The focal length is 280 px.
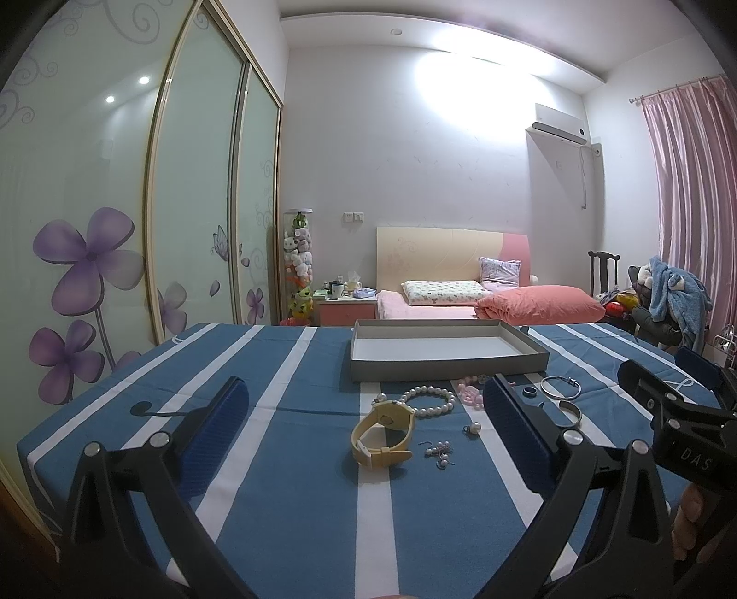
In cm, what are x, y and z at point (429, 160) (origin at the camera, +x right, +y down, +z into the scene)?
(55.5, -125.5, 228.3)

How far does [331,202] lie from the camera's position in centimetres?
235.1

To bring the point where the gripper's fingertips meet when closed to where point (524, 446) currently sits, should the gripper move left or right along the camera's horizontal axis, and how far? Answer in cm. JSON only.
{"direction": "right", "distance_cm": 4.9}

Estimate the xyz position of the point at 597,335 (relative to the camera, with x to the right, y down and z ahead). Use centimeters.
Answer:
(58.3, 8.8, 54.1)

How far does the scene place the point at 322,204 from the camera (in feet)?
7.715

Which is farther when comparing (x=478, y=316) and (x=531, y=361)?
(x=478, y=316)

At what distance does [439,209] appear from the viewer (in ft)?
7.787

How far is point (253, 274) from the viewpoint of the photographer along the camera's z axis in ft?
6.146

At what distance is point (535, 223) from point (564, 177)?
2.366ft

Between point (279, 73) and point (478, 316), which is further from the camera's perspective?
point (279, 73)

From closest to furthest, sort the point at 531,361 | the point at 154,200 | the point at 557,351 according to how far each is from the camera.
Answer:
the point at 531,361
the point at 557,351
the point at 154,200

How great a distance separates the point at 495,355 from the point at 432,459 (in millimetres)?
297

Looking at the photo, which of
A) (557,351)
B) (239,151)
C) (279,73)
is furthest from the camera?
(279,73)

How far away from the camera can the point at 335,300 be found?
2171 millimetres

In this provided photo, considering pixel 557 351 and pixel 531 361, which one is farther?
pixel 557 351

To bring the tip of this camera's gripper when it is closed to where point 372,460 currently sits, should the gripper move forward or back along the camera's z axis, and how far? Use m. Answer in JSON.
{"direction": "forward", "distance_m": 0.093}

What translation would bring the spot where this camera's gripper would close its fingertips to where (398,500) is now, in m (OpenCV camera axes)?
(0.025, 0.130, 0.060)

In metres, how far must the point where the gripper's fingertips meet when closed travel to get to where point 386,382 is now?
0.277

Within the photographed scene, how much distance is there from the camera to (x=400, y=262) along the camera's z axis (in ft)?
7.857

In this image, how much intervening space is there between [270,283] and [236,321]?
69.0 centimetres

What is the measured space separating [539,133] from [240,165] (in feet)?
9.341

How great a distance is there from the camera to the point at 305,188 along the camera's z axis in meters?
2.319

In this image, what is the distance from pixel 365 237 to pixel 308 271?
0.567m

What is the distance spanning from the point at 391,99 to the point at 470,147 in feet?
2.845

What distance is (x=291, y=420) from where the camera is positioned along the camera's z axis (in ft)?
0.985

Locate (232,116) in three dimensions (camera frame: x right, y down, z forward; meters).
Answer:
(-0.832, -1.130, 1.327)

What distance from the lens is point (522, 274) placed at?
93.70 inches
